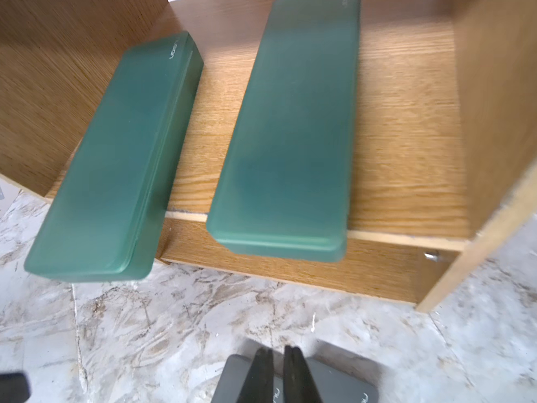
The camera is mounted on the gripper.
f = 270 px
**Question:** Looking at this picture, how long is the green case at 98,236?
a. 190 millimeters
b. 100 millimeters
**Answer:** a. 190 millimeters

